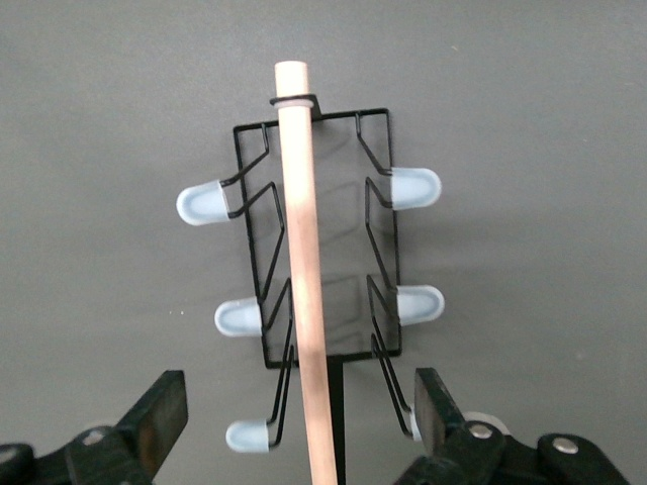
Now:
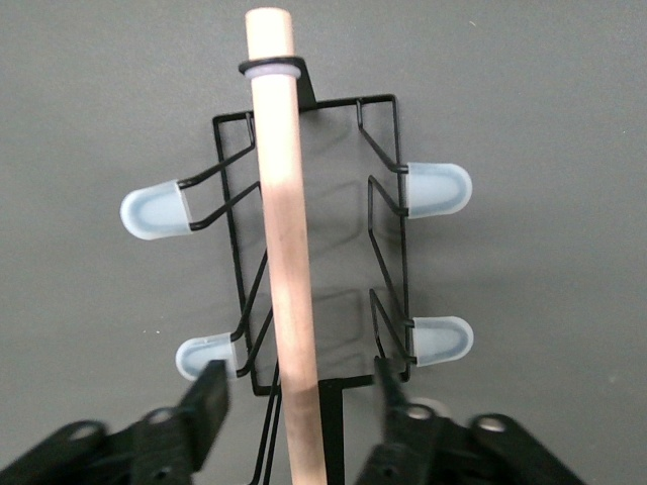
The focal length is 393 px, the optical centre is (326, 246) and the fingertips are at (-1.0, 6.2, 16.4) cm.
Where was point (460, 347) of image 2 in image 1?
[433, 309]
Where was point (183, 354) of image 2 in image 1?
[220, 314]
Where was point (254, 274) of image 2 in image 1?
[268, 262]
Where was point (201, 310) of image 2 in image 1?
[221, 294]
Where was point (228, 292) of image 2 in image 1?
[244, 278]
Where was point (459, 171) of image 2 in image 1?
[431, 174]
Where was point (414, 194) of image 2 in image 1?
[397, 192]
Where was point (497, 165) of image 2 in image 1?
[476, 168]
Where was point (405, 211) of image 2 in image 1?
[390, 204]
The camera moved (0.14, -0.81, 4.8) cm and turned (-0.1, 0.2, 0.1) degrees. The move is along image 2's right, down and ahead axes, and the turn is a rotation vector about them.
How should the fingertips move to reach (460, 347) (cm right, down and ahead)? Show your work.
Same point in image 1: (433, 309)
Lens distortion: small
Corrected for the turn = (433, 309) rotated by (0.1, -0.2, -0.1) degrees = (432, 308)
Disparity in y = 308 − 347 = -39 px
Pixels from centre = 308 − 246 = 62 px
Depth = (focal length × move down − pixels from centre × move ahead) / disparity = (393 × (-0.81) − 62 × 4.8) / (-39) = (-318.33 − 297.6) / (-39) = -615.93 / (-39) = 15.8 cm
Right of the camera = (x − centre x) × depth / focal length = (460 − 326) × 15.8 / 393 = 5.4 cm
Down from the camera = (y − centre y) × depth / focal length = (347 − 246) × 15.8 / 393 = 4.1 cm
Offset = (right, down, depth) − fingertips = (5.4, 4.1, 15.8) − (-1.0, 6.2, 16.4) = (6.4, -2.1, -0.6) cm
Between the fingers? no
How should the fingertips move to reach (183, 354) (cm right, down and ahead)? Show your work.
Same point in image 1: (220, 314)
Lens distortion: small
Corrected for the turn = (220, 314) rotated by (0.1, -0.2, -0.1) degrees = (219, 314)
Disparity in y = 314 − 354 = -40 px
Pixels from centre = 314 − 246 = 68 px
Depth = (focal length × move down − pixels from centre × move ahead) / disparity = (393 × (-0.81) − 68 × 4.8) / (-40) = (-318.33 − 326.4) / (-40) = -644.73 / (-40) = 16.1 cm
Right of the camera = (x − centre x) × depth / focal length = (183 − 326) × 16.1 / 393 = -5.9 cm
Down from the camera = (y − centre y) × depth / focal length = (354 − 246) × 16.1 / 393 = 4.4 cm
Offset = (right, down, depth) − fingertips = (-5.9, 4.4, 16.1) − (-1.0, 6.2, 16.4) = (-4.9, -1.8, -0.3) cm
Between the fingers? no
